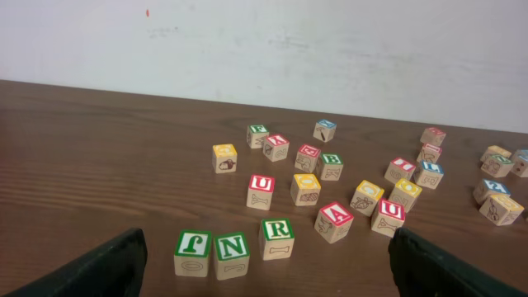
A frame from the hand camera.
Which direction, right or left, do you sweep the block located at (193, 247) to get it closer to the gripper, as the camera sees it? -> right
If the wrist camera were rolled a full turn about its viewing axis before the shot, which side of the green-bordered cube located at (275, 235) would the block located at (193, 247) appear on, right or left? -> left
